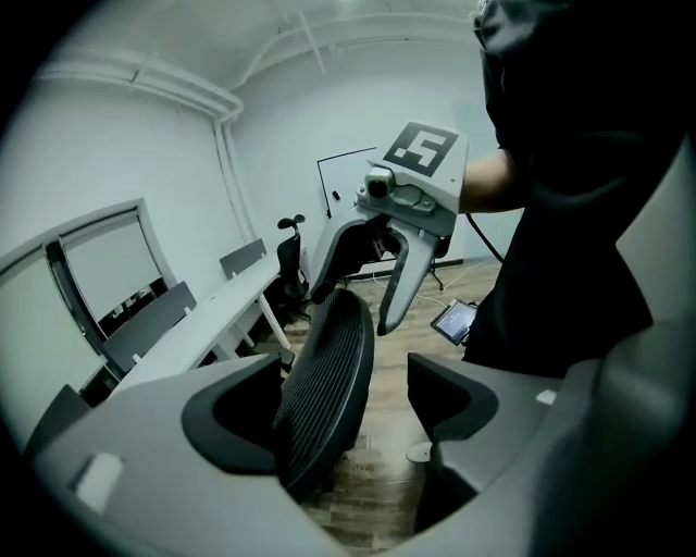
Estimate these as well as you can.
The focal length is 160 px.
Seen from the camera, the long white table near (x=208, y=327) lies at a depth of 32.9 inches.
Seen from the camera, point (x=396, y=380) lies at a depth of 42.9 inches.
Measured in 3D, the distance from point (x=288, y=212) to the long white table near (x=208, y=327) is 68.2 inches.
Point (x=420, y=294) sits 75.8 inches from the camera.
